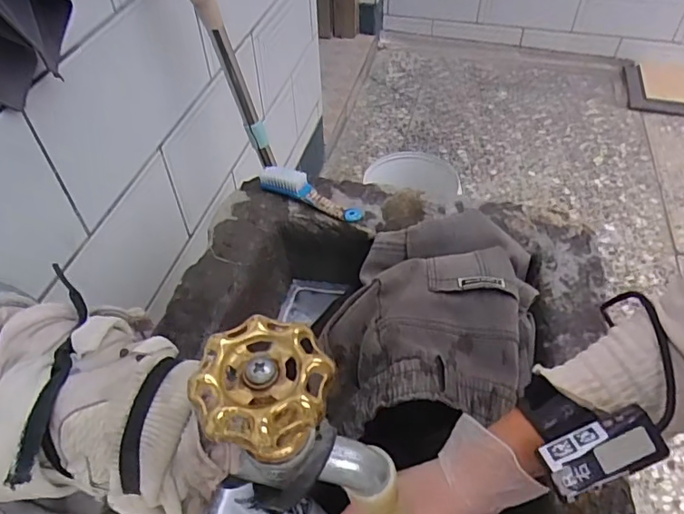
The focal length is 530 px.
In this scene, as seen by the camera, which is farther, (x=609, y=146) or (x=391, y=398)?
(x=609, y=146)

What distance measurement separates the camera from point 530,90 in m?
2.20

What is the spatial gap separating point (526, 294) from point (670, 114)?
1971 millimetres

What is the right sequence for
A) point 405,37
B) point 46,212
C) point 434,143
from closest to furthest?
point 46,212, point 434,143, point 405,37

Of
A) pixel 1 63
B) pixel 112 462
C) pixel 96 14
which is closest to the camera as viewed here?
pixel 112 462

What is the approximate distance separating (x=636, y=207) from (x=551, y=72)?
82.1 cm

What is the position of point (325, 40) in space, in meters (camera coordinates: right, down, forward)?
(-0.065, -0.839, 2.048)

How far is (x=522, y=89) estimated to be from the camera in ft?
7.21

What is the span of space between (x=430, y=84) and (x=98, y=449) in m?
2.14

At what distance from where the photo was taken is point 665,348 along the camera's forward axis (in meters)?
0.33

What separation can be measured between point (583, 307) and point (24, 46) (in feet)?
2.06

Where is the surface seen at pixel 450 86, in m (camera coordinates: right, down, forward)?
(0.446, -0.700, 2.173)

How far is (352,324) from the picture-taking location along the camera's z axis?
0.55m

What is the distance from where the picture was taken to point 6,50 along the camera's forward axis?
0.46m

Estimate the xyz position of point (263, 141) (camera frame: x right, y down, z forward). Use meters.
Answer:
(-0.126, -0.186, 0.847)

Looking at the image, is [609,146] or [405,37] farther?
[405,37]

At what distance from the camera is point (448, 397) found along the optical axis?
46.2 cm

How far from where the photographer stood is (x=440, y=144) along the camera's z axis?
6.281 ft

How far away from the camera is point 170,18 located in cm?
85.2

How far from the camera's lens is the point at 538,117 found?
2.07 meters

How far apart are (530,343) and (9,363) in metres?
0.50

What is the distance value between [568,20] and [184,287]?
2.16m

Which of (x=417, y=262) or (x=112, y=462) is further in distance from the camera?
(x=417, y=262)
